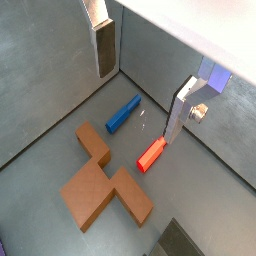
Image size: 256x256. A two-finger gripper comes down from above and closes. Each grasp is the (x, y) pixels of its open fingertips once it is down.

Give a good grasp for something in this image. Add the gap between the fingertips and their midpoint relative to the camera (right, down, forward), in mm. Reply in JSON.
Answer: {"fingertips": [[67, 220], [108, 173]], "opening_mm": 90, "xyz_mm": [-62, 88, 276]}

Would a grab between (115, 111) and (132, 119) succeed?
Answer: Yes

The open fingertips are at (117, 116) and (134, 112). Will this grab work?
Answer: No

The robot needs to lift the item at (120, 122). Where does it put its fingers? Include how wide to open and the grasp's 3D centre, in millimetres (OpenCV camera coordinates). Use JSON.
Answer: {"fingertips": [[118, 108], [131, 124]], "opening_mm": 46, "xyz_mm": [-1, -22, 360]}

